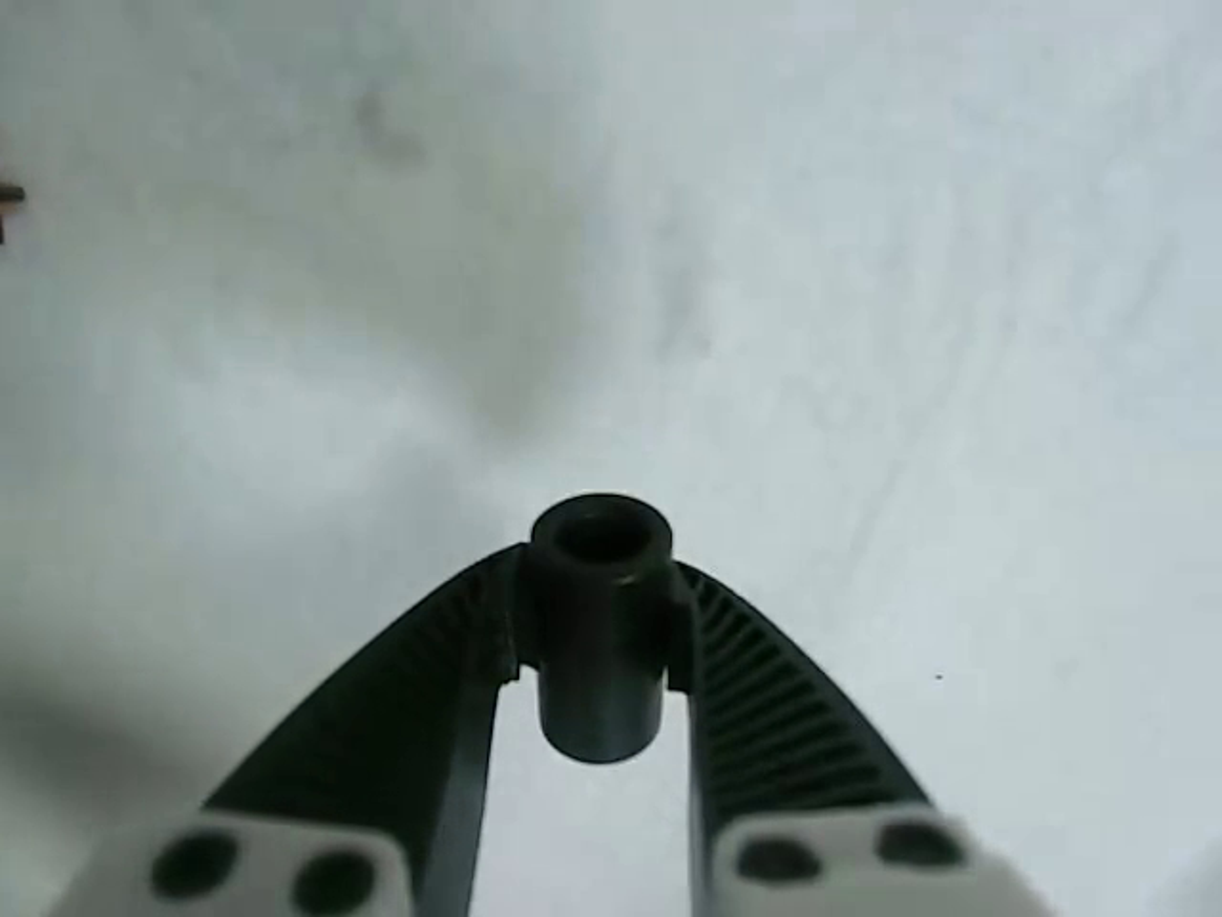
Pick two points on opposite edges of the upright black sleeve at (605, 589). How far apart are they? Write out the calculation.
True size ≈ 4.3 cm
Endpoints: (605, 495), (605, 763)
Size in the image = 763 - 495 = 268 px
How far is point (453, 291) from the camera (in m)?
0.15
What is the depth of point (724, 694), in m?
0.10
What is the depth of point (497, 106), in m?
0.14
